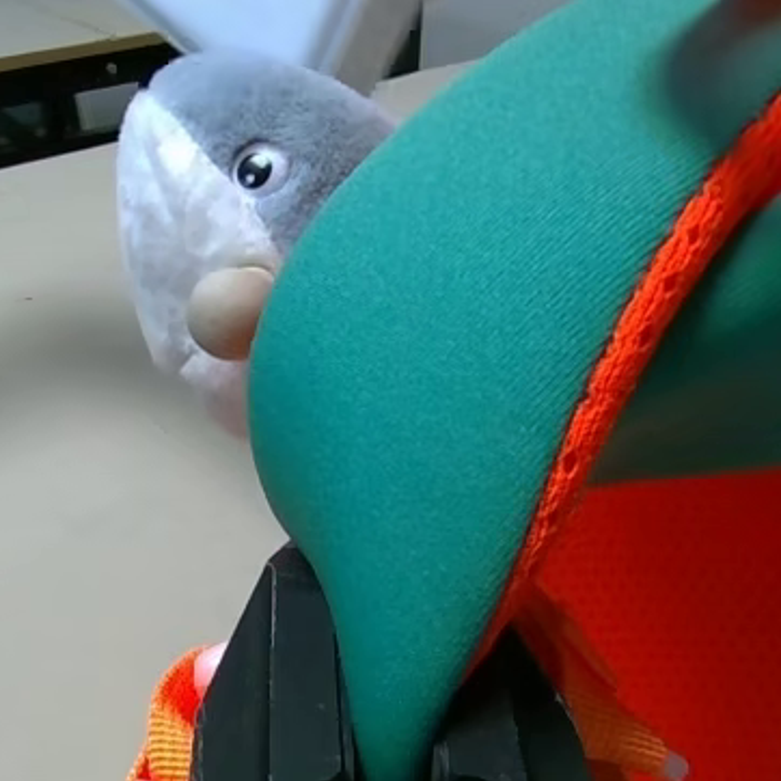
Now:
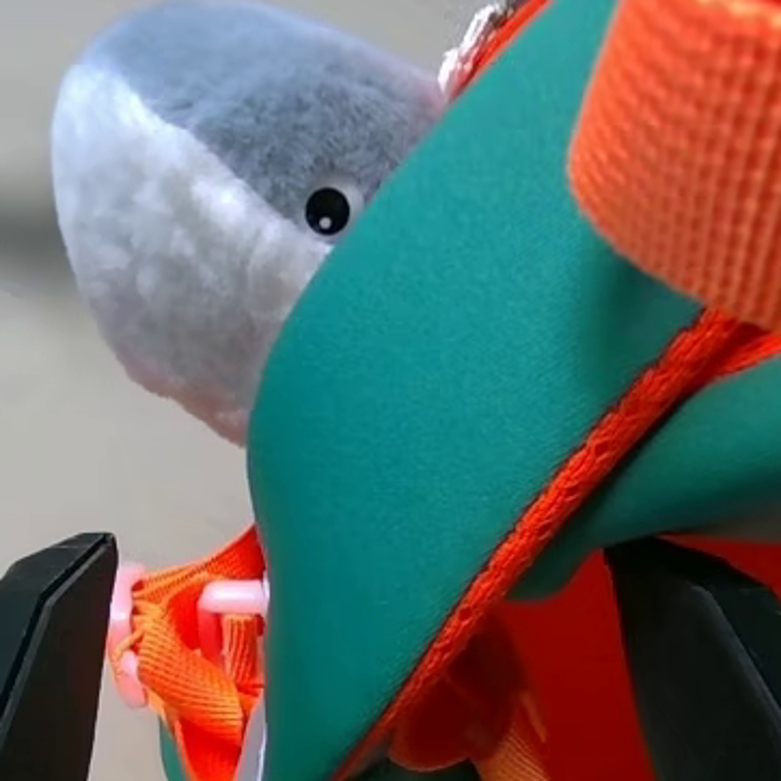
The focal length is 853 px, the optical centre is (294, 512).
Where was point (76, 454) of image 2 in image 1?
[138, 590]
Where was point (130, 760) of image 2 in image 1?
out of view
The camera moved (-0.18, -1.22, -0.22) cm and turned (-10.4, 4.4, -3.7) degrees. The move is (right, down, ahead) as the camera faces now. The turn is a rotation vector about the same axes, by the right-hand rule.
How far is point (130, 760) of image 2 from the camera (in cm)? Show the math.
Match in image 1: out of view, so can't triangulate
Estimated depth ≈ 26.5 cm
